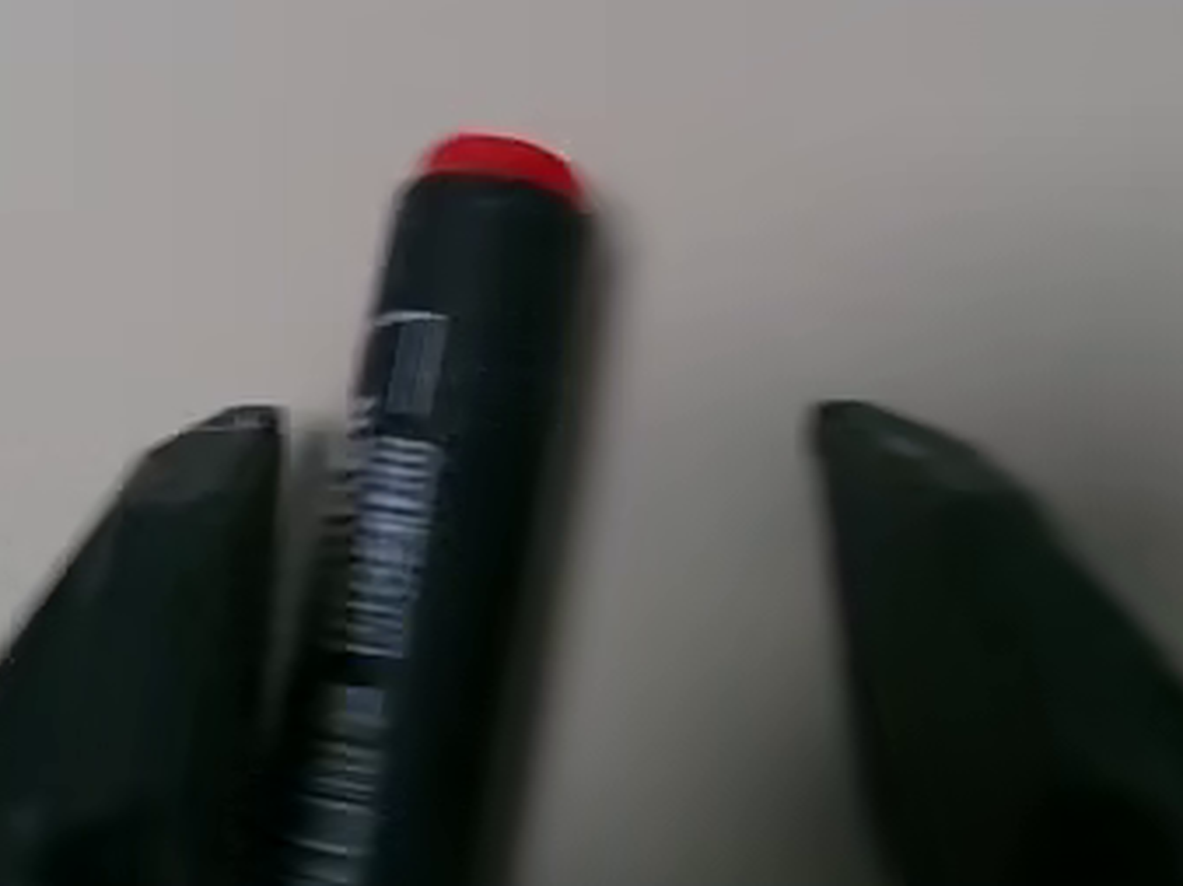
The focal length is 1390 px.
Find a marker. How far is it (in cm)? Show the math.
Pixel: (470, 334)
Endpoints: (322, 535), (522, 572)
Size in the image = √((522 - 322)² + (572 - 535)²) = 203 px
True size ≈ 1.7 cm
Depth = focal length × true size / size in the image = 1390 × 1.7 / 203 = 11.6 cm
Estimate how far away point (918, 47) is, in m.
0.13
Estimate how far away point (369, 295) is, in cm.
13.0
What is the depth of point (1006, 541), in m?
0.09
